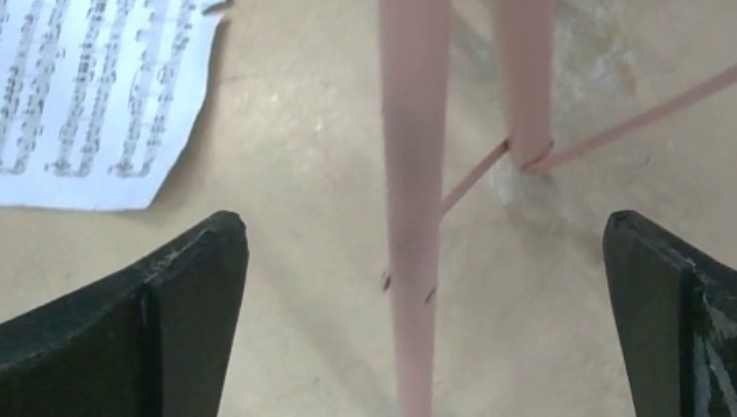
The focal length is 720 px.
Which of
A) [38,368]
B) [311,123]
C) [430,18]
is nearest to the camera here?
[38,368]

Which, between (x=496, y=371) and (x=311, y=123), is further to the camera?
(x=311, y=123)

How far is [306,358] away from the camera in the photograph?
0.355 meters

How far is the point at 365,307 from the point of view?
0.354 m

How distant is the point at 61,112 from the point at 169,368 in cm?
35.2

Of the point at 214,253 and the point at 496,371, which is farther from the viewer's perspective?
the point at 496,371

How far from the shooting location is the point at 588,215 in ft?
1.117

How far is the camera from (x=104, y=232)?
1.302ft

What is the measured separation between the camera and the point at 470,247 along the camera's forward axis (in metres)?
0.350

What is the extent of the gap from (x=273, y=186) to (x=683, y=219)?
0.680 feet

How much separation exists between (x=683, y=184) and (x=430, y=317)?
184 millimetres

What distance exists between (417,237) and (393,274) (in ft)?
0.072

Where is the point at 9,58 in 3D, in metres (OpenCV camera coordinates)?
(-0.214, -0.091, 0.440)

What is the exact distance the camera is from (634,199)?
1.107ft

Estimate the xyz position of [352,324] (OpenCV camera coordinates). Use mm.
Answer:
(-7, 56, 354)

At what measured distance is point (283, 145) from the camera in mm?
386

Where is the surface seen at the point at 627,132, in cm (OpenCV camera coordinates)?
(13.0, -3.8, 34.5)

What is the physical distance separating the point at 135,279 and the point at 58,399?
0.029 m

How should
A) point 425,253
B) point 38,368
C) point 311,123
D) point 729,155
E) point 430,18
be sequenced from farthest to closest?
point 311,123
point 729,155
point 425,253
point 430,18
point 38,368

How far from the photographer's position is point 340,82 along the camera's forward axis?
1.271ft

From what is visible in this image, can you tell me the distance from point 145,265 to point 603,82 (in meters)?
0.293

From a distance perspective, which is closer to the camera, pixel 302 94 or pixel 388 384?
pixel 388 384

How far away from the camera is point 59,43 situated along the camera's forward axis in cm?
43.5
